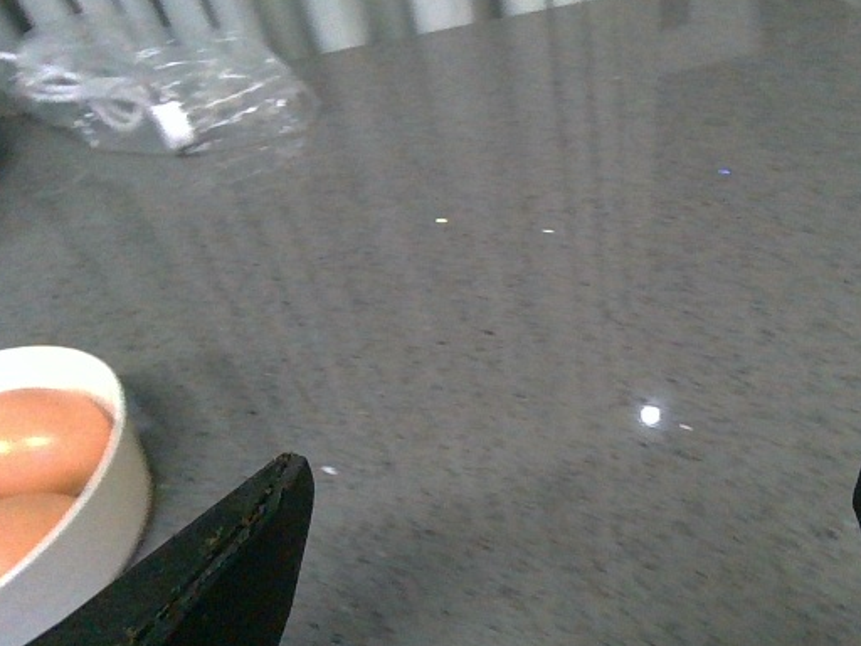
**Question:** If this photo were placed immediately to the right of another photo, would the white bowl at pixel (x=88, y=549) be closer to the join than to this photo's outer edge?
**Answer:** yes

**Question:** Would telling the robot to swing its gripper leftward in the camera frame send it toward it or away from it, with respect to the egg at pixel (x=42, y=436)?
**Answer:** toward it

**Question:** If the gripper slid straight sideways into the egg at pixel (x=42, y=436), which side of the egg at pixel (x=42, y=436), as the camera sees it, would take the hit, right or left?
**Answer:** right

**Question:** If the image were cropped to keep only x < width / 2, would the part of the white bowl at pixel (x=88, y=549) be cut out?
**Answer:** no

